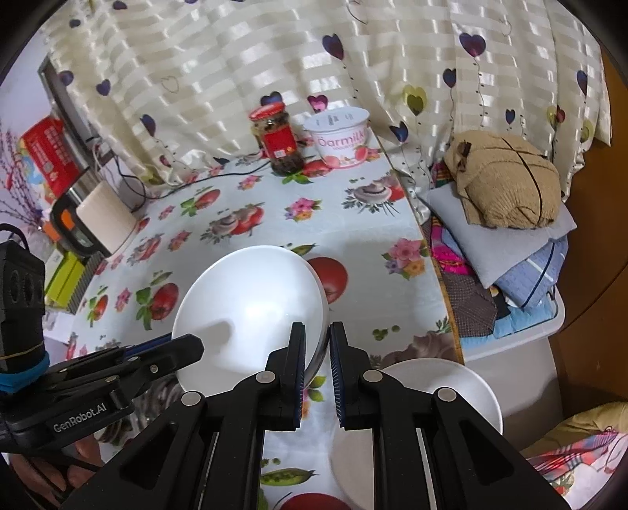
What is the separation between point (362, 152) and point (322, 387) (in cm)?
36.6

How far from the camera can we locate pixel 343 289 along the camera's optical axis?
0.830 feet

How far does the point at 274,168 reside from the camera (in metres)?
0.428

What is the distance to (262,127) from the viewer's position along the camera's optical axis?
1.146 feet

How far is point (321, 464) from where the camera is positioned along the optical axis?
15.4 centimetres

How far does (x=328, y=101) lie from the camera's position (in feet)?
1.458

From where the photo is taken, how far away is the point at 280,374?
3.24 inches

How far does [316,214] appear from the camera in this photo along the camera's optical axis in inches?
13.39

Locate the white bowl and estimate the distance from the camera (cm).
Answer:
(247, 309), 17.5 cm

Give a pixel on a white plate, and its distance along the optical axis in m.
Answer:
(469, 390), 0.114 m

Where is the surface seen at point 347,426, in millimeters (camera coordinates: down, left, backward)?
(52, -11, -67)

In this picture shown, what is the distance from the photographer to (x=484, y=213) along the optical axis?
370mm

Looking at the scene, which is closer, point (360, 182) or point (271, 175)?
point (360, 182)

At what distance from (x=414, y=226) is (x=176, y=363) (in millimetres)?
275

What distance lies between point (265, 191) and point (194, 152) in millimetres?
273

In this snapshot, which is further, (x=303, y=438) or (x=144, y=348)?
(x=303, y=438)

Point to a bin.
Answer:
(523, 379)

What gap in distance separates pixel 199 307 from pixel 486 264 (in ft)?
1.609

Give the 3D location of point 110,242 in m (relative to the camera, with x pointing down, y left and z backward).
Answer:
(-0.061, 0.510, -0.445)

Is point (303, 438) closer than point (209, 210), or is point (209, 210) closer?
point (303, 438)
